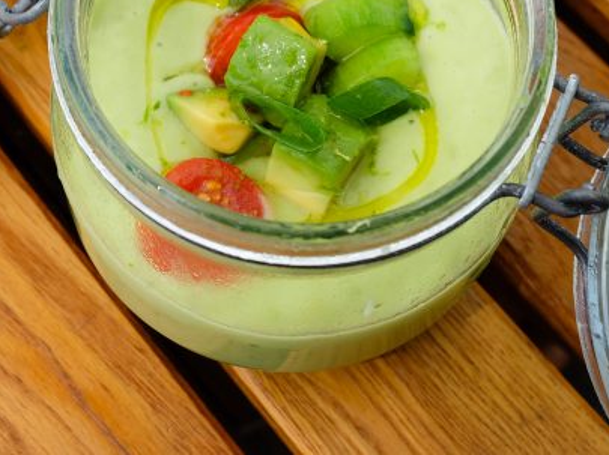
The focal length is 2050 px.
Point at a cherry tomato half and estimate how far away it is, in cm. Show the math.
Pixel: (209, 191)
Edge pixels: (170, 274), (232, 165)
Apparent size = sqrt((232 - 170)^2 + (274 - 165)^2) = 125 px
Real size: about 2.6 cm
Depth = focal length * real size / apparent size = 2050 * 2.6 / 125 = 42.6 cm
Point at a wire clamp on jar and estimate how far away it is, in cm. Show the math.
Pixel: (561, 137)
Edge pixels: (549, 232), (590, 90)
Apparent size = sqrt((590 - 549)^2 + (232 - 90)^2) = 148 px
Real size: about 3.1 cm
Depth = focal length * real size / apparent size = 2050 * 3.1 / 148 = 42.9 cm
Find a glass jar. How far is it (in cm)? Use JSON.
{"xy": [271, 259], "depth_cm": 41.4}
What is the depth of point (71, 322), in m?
0.50
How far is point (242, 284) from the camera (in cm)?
43.0
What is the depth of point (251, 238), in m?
0.41
